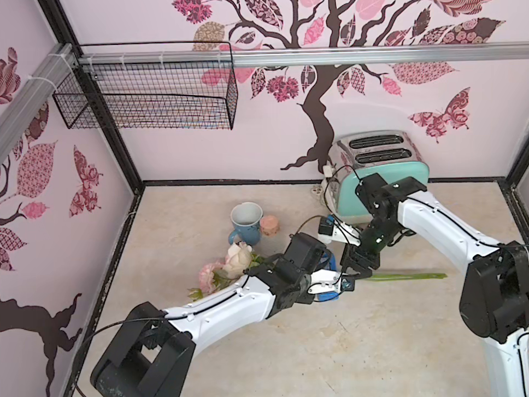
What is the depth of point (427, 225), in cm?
65.2
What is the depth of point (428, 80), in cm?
103.4
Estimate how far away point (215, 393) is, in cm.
84.5
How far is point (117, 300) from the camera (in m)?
0.985
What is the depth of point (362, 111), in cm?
110.3
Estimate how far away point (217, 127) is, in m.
0.892
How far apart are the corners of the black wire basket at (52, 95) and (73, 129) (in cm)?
7.7
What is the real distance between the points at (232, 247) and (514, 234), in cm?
78.3
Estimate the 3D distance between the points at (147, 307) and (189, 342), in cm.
7.4
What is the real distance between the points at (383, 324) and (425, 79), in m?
0.634
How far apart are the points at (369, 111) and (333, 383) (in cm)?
70.7
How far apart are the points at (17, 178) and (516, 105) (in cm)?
121.4
